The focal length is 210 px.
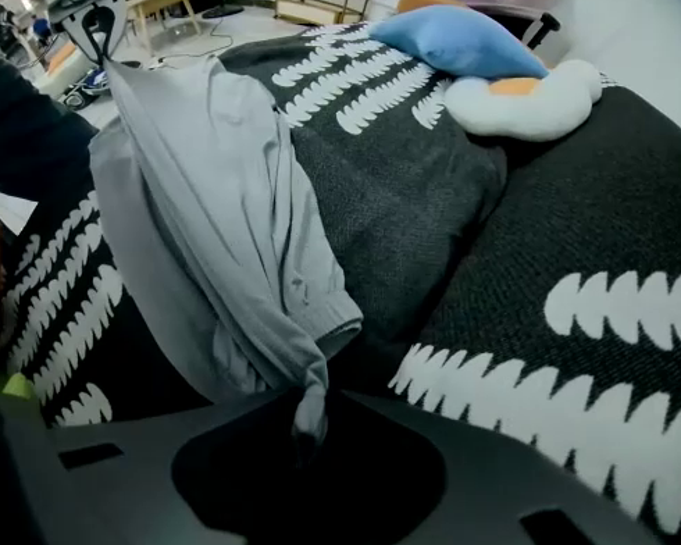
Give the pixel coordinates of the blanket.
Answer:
(431, 185)

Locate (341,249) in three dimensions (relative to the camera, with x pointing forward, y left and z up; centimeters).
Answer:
(20.6, -0.1, 2.3)

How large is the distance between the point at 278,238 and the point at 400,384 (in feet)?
0.489

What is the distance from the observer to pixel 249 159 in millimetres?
174

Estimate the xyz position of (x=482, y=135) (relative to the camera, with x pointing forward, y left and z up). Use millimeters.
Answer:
(259, -216, 206)

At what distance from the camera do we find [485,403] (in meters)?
0.091

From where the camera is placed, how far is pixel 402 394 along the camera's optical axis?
0.462 feet

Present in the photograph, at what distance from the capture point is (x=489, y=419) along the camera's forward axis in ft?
0.272

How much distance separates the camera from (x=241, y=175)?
0.164 metres

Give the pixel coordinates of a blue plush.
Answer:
[459,39]

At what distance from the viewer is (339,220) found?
0.208 metres

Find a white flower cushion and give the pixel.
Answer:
(521, 102)

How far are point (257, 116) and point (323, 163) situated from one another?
3.55 inches

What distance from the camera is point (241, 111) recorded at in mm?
188

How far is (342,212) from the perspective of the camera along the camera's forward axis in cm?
21.0

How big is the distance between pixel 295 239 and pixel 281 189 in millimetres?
51
